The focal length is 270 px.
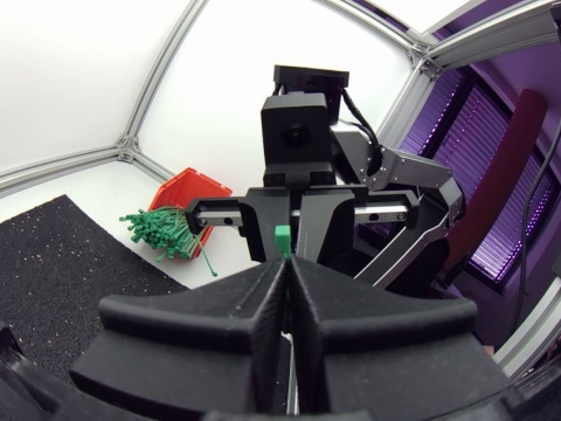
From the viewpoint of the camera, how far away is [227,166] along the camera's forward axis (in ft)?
2.635

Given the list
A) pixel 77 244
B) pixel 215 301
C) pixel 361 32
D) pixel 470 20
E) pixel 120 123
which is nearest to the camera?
pixel 215 301

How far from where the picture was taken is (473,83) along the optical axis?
1.873 metres

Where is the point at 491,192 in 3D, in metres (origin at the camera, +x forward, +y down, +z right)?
(1.785, -0.121, 1.848)

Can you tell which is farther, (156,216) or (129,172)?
(129,172)

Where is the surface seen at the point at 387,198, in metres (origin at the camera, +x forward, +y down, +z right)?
(0.180, -0.008, 0.077)

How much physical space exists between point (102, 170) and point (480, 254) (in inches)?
139.83

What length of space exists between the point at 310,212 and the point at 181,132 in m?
0.756

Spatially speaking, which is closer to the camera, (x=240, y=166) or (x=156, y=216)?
(x=156, y=216)

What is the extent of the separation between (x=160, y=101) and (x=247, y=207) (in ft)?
2.564

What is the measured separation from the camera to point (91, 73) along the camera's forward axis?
18.33 inches

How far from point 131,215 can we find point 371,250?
130.2cm

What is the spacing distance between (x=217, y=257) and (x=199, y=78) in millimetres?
535

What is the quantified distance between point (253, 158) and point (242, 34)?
390 millimetres

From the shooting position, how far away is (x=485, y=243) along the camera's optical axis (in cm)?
246.6

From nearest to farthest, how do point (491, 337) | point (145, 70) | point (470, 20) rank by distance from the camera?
point (145, 70), point (470, 20), point (491, 337)

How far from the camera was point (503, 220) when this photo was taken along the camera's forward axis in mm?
2338

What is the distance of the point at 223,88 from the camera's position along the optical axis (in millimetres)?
724

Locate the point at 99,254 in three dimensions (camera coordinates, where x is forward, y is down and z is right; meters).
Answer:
(0.408, 0.088, -0.337)

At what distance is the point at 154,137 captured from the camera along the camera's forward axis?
2.601ft

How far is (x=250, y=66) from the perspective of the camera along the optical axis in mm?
696

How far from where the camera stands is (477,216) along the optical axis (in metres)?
1.847

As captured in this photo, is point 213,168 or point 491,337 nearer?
point 213,168
